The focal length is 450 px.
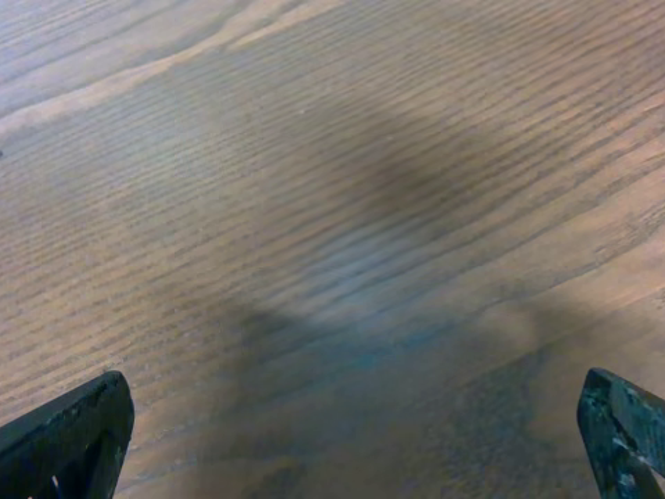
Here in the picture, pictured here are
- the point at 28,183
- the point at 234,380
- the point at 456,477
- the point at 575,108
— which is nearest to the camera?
the point at 456,477

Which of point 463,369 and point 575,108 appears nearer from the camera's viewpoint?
point 463,369

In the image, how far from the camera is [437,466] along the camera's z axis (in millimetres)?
122

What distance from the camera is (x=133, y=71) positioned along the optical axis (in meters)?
0.22

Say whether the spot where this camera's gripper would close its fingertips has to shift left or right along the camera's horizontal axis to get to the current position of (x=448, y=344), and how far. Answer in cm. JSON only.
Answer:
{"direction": "right", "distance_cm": 3.2}

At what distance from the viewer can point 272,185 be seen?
0.17m

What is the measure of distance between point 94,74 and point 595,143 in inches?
9.07

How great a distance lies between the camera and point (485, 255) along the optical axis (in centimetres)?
14.6

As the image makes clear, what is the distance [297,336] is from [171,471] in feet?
0.18

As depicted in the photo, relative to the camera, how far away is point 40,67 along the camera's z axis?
239mm

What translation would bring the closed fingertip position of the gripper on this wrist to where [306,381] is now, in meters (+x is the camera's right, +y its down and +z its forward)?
(-0.011, 0.006, 0.044)

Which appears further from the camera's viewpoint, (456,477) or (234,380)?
(234,380)

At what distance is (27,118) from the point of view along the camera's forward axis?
22.1cm

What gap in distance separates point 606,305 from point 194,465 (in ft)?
0.43

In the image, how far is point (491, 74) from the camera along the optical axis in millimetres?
181

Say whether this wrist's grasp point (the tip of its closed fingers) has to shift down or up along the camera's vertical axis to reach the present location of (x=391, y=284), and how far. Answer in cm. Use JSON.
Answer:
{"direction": "up", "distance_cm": 2.3}

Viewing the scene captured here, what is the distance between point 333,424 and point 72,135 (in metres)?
0.18

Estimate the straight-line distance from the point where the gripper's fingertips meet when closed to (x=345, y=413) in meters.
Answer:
0.04

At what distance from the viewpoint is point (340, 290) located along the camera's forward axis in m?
0.15

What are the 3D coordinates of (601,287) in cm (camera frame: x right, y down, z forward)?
(8.3, 1.2, 13.5)

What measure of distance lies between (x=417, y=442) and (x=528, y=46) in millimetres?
162

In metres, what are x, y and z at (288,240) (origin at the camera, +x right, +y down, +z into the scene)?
(-0.016, -0.003, 0.163)

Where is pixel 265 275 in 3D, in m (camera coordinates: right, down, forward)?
(-0.023, 0.009, 0.158)

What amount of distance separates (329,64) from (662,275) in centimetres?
15.3

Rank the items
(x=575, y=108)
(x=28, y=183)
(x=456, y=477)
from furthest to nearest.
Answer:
(x=28, y=183) → (x=575, y=108) → (x=456, y=477)

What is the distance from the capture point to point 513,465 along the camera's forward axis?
0.12 m

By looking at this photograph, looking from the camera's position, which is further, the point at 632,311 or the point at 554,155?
the point at 554,155
